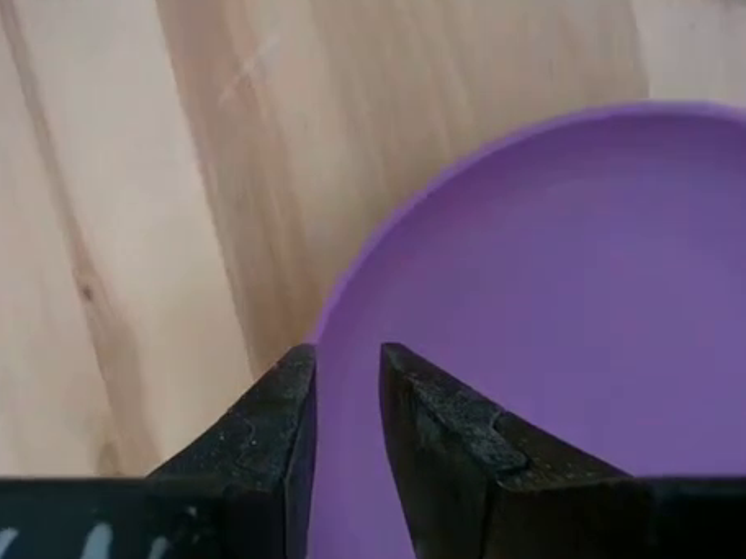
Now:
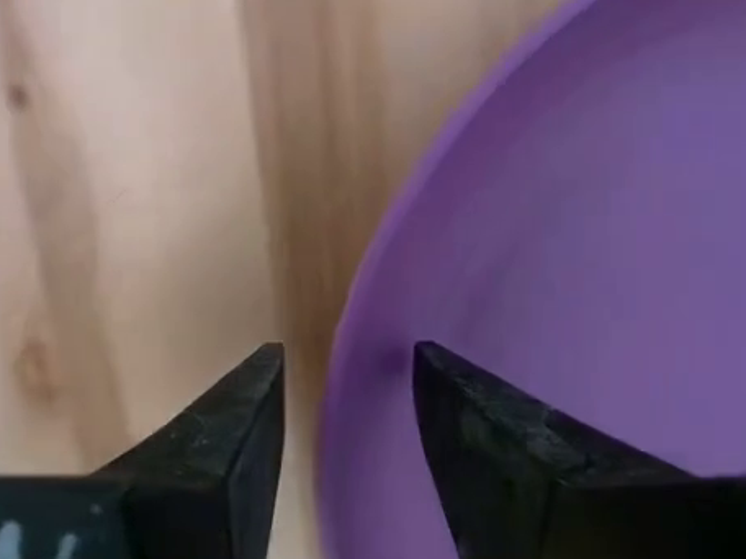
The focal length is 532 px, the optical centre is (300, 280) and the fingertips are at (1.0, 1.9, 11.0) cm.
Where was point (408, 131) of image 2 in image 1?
[327, 255]
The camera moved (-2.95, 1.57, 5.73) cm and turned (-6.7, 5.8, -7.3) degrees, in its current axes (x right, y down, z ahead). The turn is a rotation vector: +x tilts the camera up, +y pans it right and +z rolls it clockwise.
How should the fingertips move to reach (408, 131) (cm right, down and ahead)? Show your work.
In image 1: (327, 255)
Lens distortion: small
Corrected for the turn = (327, 255) rotated by (6.7, -5.8, 7.3) degrees = (280, 192)
Parallax in x = 280 - 408 = -128 px
Pixels from centre = 280 - 300 = -20 px
Depth = (focal length × move right - pixels from centre × move ahead) / parallax = (532 × (-2.95) - (-20) × 5.73) / (-128) = (-1569.4 - (-114.6)) / (-128) = -1454.8 / (-128) = 11.4 cm
Right of the camera = (x - centre x) × depth / focal length = (408 - 300) × 11.4 / 532 = 2.3 cm
Down from the camera = (y - centre y) × depth / focal length = (131 - 280) × 11.4 / 532 = -3.2 cm
From the fingertips = (right, down, depth) - fingertips = (2.3, -3.2, 11.4) - (1.0, 1.9, 11.0) = (1.3, -5.1, 0.4) cm
Would closing now pinch that exact spot? no
